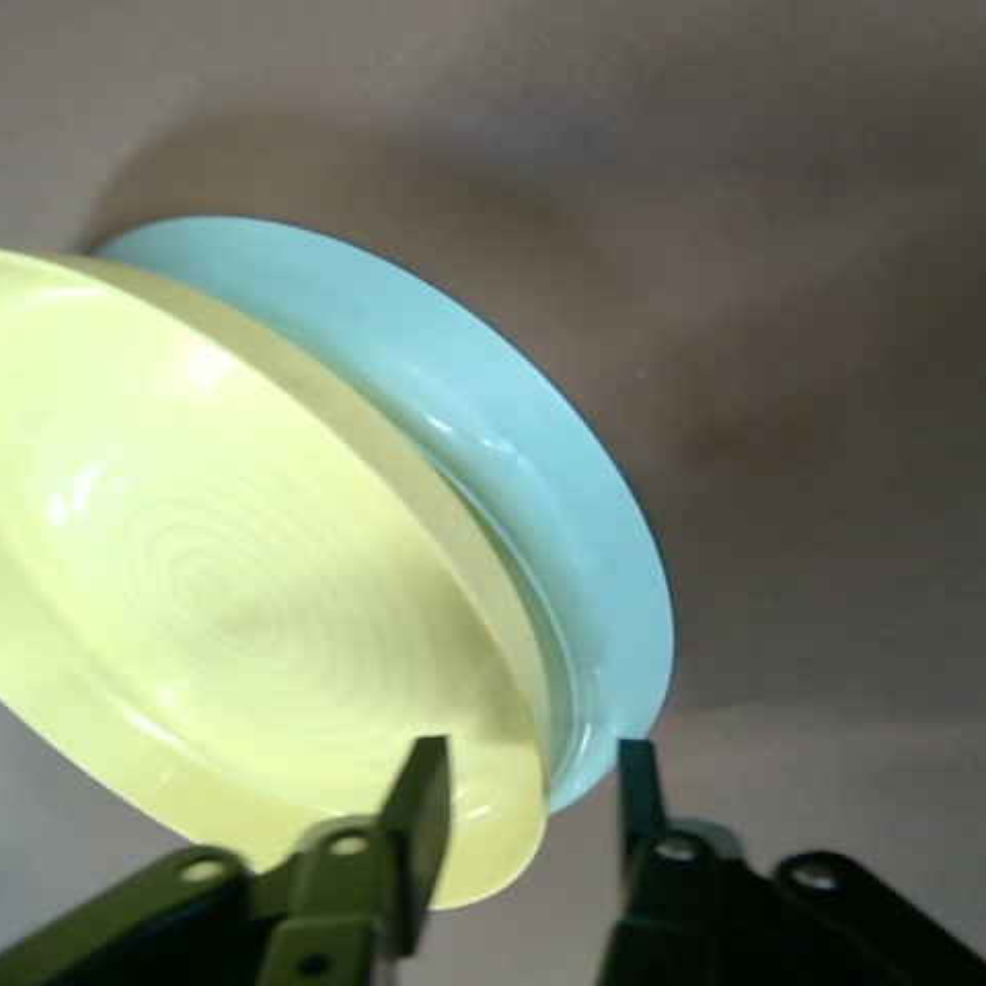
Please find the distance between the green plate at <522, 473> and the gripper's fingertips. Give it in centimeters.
6.4 centimetres
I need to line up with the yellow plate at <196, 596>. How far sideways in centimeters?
9.2 centimetres left
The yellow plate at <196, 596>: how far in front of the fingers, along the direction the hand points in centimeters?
4.9 centimetres
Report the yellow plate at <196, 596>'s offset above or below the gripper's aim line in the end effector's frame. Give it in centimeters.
2.8 centimetres up
